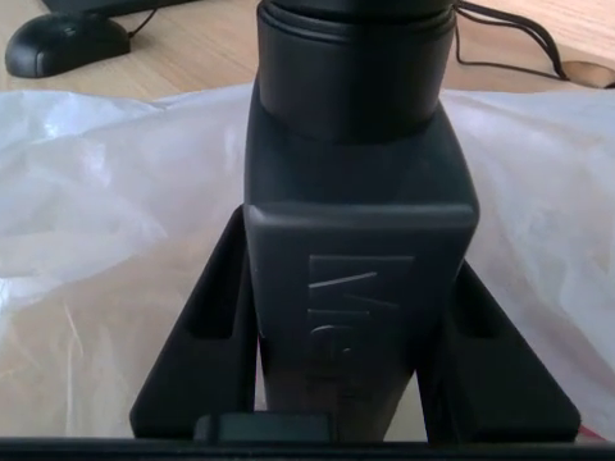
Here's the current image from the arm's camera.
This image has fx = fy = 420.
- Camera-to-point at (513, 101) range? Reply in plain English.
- About 0.260 meters from the camera.
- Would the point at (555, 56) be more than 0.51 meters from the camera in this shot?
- no
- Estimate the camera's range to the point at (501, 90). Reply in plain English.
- Depth: 0.292 meters.
